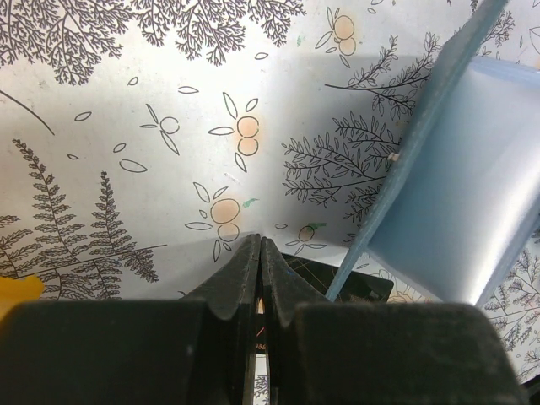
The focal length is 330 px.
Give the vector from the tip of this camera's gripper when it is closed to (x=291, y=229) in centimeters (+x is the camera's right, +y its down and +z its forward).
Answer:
(1.5, -0.7, 0.8)

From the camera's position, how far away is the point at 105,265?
130 millimetres

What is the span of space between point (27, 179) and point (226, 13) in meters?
0.094

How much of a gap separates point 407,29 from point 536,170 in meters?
0.085

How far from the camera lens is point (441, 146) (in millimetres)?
137

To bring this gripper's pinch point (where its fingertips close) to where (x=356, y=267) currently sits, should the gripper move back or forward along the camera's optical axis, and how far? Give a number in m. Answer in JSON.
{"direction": "forward", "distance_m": 0.029}

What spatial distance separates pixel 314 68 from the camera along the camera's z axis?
0.142 m

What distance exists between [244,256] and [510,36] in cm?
19.1

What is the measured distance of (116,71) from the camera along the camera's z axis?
0.378 feet

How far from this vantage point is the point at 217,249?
0.478 ft

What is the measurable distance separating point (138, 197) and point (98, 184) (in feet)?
0.049

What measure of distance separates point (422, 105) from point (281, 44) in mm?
75

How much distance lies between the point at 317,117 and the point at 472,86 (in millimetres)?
63

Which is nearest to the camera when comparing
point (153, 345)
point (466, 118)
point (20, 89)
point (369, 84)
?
point (153, 345)

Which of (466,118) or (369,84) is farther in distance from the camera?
(369,84)

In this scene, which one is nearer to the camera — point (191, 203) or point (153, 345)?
point (153, 345)

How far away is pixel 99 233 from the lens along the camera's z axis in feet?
0.413

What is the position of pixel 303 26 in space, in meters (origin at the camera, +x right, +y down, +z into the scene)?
(0.016, -0.074, 0.136)

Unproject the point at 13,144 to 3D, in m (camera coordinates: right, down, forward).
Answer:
(-0.084, -0.020, 0.109)

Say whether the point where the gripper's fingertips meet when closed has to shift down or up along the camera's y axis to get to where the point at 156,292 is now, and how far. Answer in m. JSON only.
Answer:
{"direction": "down", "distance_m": 0.019}

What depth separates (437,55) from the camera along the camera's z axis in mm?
163

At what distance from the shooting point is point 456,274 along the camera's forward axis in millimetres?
134

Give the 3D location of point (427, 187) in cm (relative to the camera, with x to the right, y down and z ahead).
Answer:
(6.9, -0.7, 13.9)

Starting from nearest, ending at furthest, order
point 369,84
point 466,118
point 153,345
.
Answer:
1. point 153,345
2. point 466,118
3. point 369,84

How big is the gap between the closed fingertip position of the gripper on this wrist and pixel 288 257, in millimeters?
20

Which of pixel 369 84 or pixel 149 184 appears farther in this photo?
pixel 369 84

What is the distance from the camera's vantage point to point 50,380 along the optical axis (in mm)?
29
